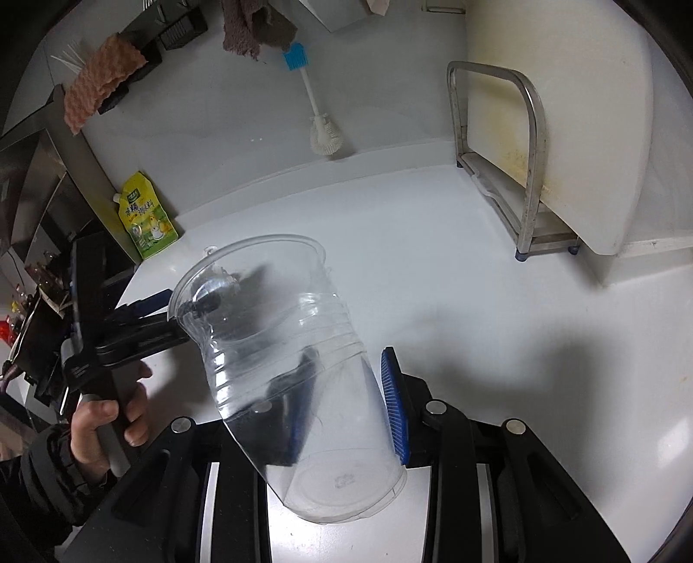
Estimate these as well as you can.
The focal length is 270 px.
estimated depth of the spot at <351, 167> ... 381 mm
estimated depth of the spot at <545, 340> ... 165 mm
estimated depth of the metal rack seen at <524, 165> ... 167 mm
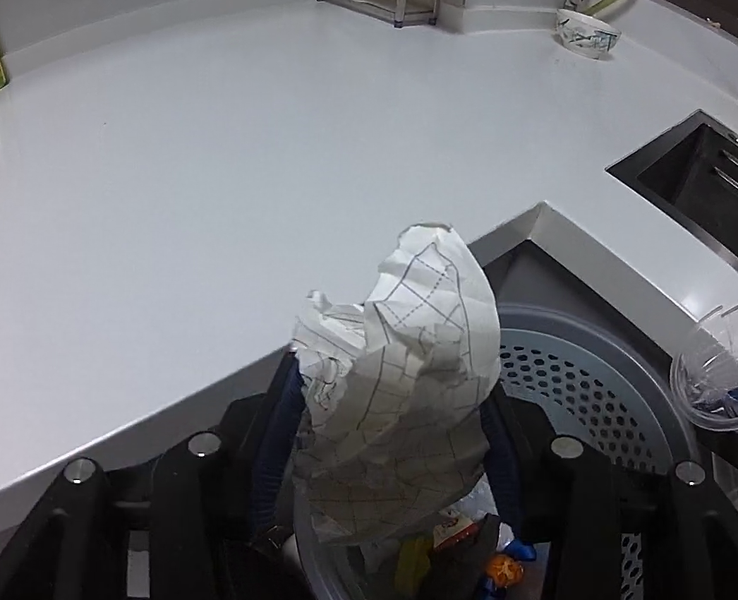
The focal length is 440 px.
estimated depth of the crumpled checked paper seen at <407, 382> ... 86 mm
estimated depth of the grey perforated trash bin seen at <597, 389> ... 304 mm
estimated depth of the bowl seen at <587, 34> ... 519 mm
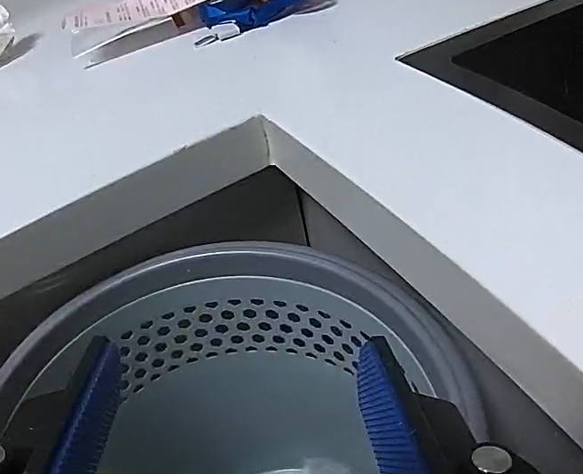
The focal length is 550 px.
estimated depth of the spot at <77, 269> ... 304 mm
estimated depth of the spot at <128, 204> ... 294 mm
estimated depth of the spot at <82, 195> ... 276 mm
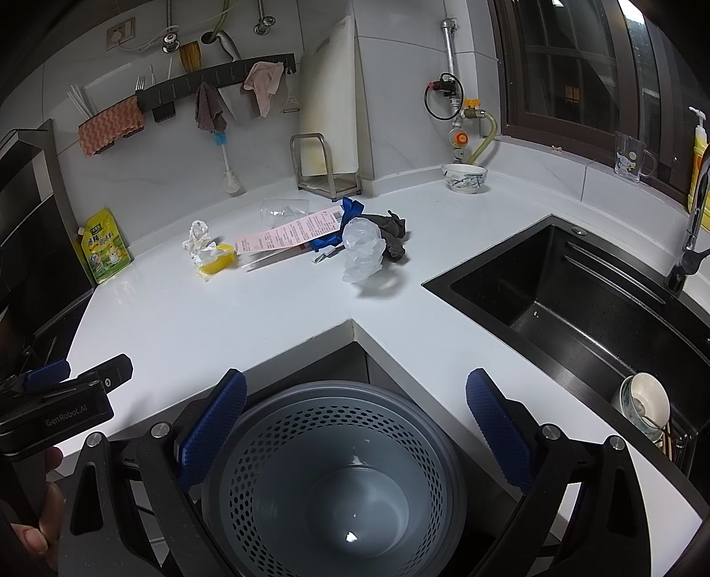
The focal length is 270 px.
estimated depth of the grey perforated bin seen at <337, 480> ... 415 mm
estimated depth of the blue wrapper seen at <351, 209> ... 390 mm
estimated depth of the yellow dish seen at <218, 264> ... 411 mm
